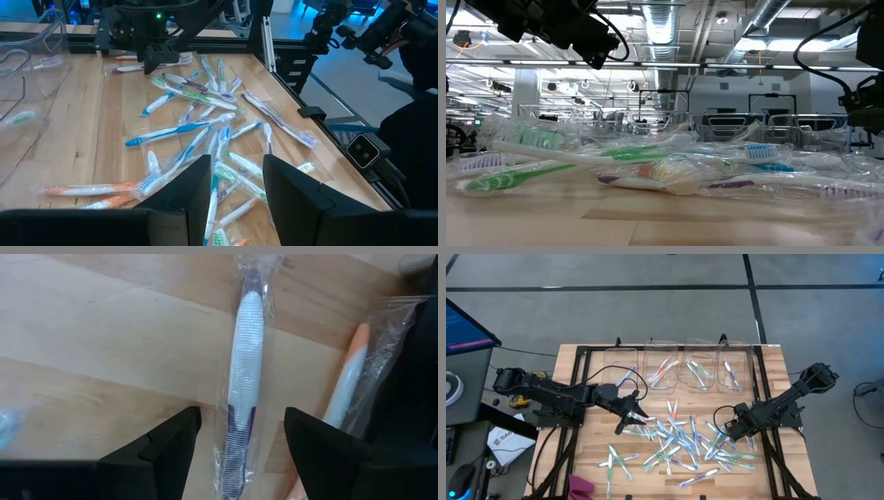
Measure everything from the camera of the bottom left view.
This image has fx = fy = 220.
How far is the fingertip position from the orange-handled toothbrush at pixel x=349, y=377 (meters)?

~0.054 m.

